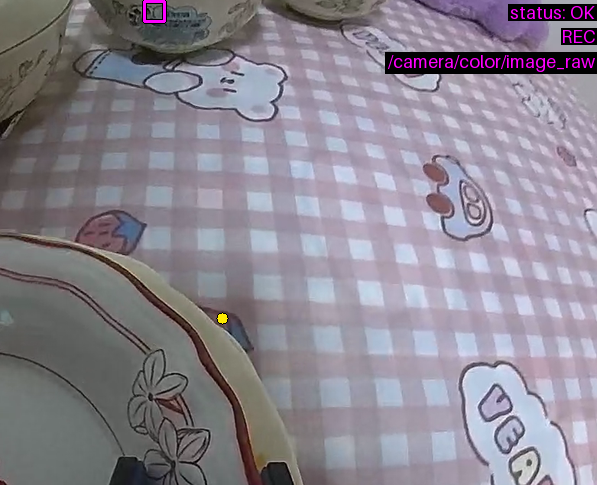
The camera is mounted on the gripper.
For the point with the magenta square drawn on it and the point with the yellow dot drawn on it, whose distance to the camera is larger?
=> the point with the magenta square drawn on it
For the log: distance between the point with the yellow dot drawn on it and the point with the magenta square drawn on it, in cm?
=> 17.0 cm
